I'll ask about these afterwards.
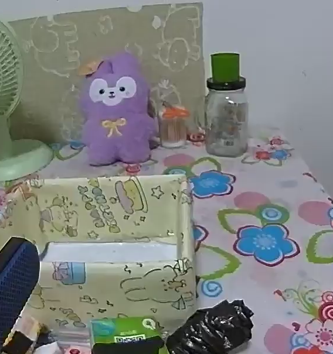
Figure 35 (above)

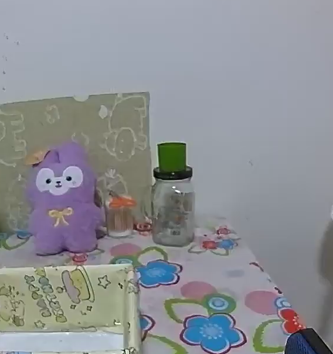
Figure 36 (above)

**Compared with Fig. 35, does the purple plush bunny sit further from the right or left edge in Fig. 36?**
right

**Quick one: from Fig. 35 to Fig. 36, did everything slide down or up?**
down

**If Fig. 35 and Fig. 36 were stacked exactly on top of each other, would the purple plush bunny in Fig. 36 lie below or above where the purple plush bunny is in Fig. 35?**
below

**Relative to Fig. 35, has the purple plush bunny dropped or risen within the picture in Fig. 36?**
dropped

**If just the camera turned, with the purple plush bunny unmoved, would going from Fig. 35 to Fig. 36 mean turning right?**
yes

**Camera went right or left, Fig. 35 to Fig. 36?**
right

